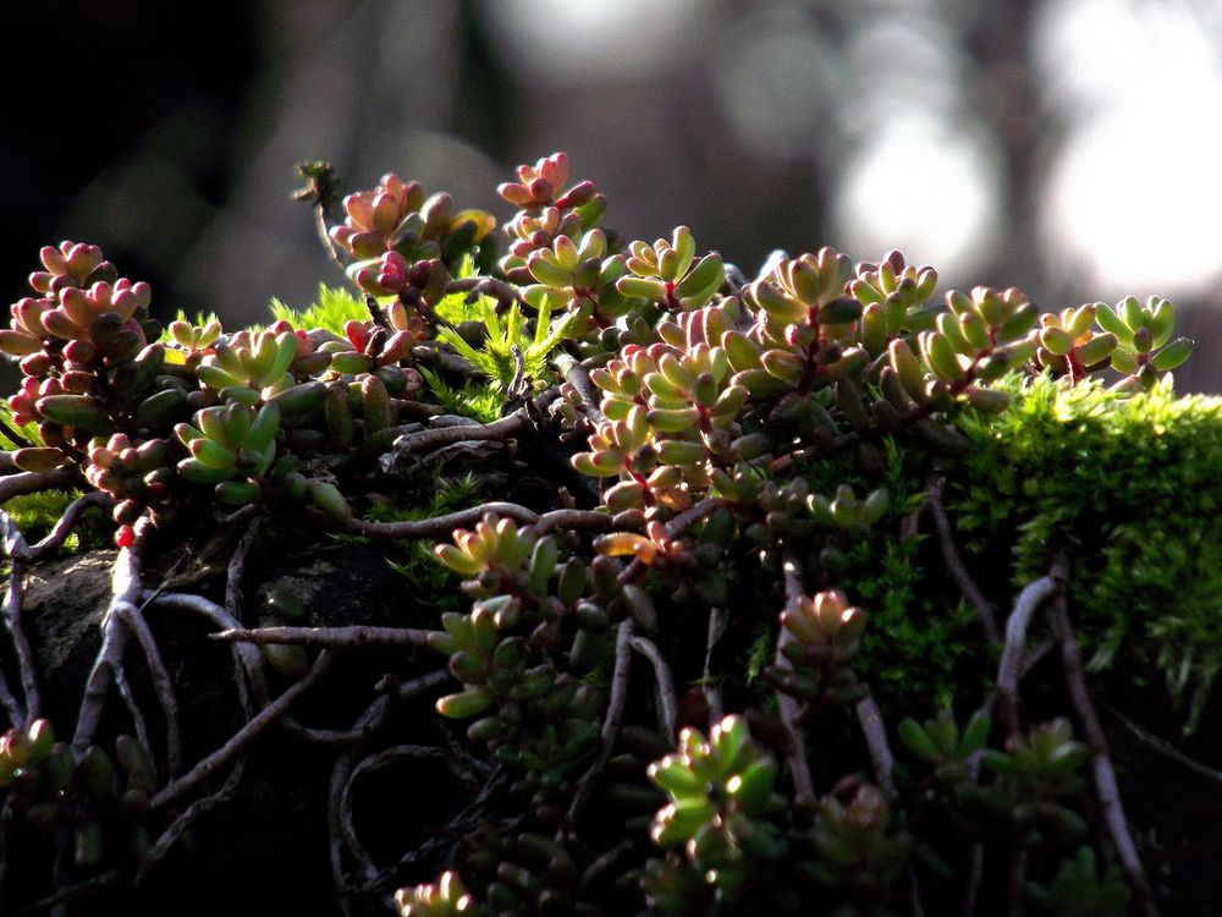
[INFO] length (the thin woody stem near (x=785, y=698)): 3.7cm
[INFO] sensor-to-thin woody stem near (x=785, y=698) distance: 24.8cm
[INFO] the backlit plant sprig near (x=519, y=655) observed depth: 24.5cm
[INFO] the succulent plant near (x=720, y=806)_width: 1.7cm
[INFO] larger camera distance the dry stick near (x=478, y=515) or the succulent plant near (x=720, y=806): the dry stick
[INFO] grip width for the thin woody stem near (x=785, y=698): 0.3cm
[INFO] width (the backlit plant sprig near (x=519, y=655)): 2.4cm
